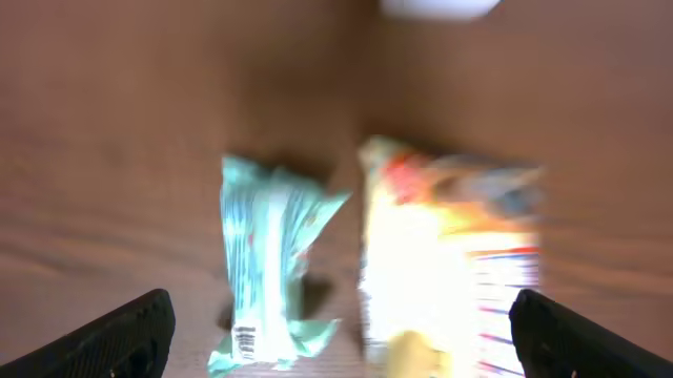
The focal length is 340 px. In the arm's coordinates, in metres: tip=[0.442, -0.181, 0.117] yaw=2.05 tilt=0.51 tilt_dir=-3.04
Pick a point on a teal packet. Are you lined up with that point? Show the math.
Teal packet: pixel (267, 267)
Going straight down, the gripper lands at: (301, 253)
Offset right in the image ~ -0.019 m
Offset up in the image ~ -0.006 m
Image right, in the arm's axes = (cos(yaw), sin(yaw)) = (cos(2.05), sin(2.05)) = (-0.461, 0.887)
Image up, in the arm's axes = (-sin(yaw), cos(yaw)) = (-0.887, -0.461)
Move = offset right * image right + offset up * image up = -0.019 * (-0.461, 0.887) + (-0.006) * (-0.887, -0.461) = (0.014, -0.014) m
Goal = tip + move = (0.442, -0.181) + (0.014, -0.014) = (0.456, -0.195) m
Distance to move = sqrt(0.014**2 + (-0.014)**2) = 0.01980 m
Lined up (within 0.02 m)? 0.01980 < 0.02, so yes
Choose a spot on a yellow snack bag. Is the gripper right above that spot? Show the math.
Yellow snack bag: pixel (452, 261)
Going straight down, the gripper lands at: (301, 253)
Offset right in the image ~ 0.081 m
Offset up in the image ~ -0.004 m
Image right, in the arm's axes = (cos(yaw), sin(yaw)) = (cos(2.05), sin(2.05)) = (-0.461, 0.887)
Image up, in the arm's axes = (-sin(yaw), cos(yaw)) = (-0.887, -0.461)
Move = offset right * image right + offset up * image up = 0.081 * (-0.461, 0.887) + (-0.004) * (-0.887, -0.461) = (-0.034, 0.074) m
Goal = tip + move = (0.442, -0.181) + (-0.034, 0.074) = (0.408, -0.107) m
Distance to move = sqrt((-0.034)**2 + 0.074**2) = 0.081 m
Lined up (within 0.02 m)? 0.081 >= 0.02, so no
